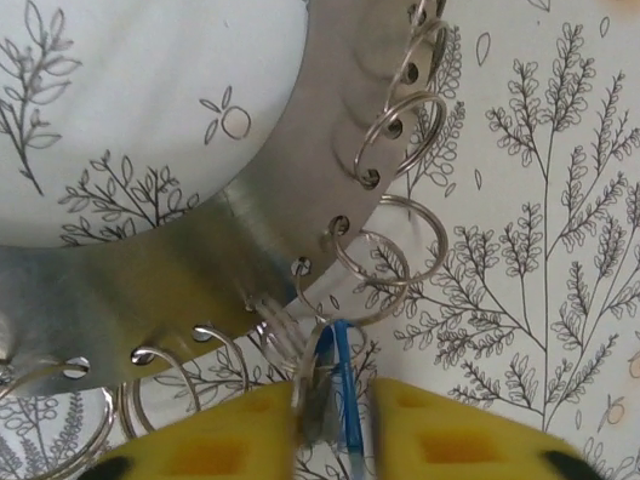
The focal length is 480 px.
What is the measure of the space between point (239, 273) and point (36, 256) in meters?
0.035

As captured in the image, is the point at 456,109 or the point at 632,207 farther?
the point at 632,207

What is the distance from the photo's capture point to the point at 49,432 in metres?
0.091

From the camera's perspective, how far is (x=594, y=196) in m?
0.124

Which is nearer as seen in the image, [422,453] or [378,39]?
[422,453]

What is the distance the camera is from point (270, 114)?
3.59 inches

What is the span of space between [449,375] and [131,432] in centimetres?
7.5

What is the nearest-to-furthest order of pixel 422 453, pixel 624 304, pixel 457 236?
pixel 422 453, pixel 457 236, pixel 624 304

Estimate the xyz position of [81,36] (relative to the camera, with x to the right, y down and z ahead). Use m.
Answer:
(-0.040, -0.034, 0.078)

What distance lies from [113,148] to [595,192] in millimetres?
118

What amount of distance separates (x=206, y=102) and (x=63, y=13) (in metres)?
0.026

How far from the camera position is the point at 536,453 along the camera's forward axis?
0.062 m

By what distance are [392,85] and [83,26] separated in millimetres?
58

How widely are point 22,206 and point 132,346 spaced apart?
31 millimetres

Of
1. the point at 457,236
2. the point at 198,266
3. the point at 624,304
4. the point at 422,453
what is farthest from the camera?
the point at 624,304

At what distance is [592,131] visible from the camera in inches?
4.69

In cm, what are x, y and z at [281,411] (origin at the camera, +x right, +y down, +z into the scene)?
(-0.6, 2.7, 7.7)

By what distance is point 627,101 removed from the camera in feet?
0.397

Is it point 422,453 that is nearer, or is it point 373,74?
point 422,453

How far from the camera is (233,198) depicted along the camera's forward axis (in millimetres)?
91

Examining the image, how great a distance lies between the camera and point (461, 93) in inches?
4.09

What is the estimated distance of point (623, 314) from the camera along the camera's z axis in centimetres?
13.9

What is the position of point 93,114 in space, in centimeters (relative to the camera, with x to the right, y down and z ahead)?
(-3.9, -2.2, 8.1)
